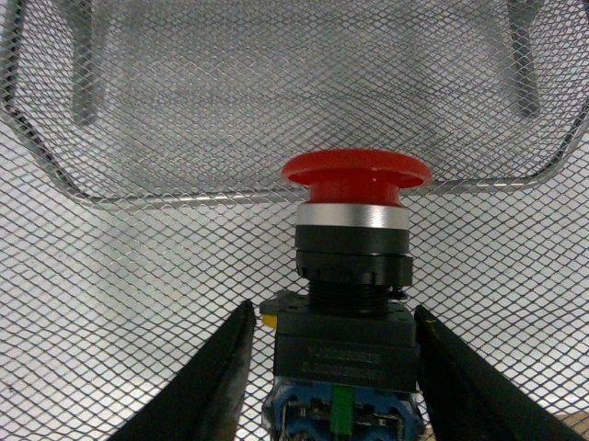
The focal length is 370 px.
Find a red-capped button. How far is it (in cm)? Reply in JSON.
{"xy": [359, 175], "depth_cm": 9.6}
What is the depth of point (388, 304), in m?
0.10
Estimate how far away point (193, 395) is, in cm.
6.7
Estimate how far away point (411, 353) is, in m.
0.08
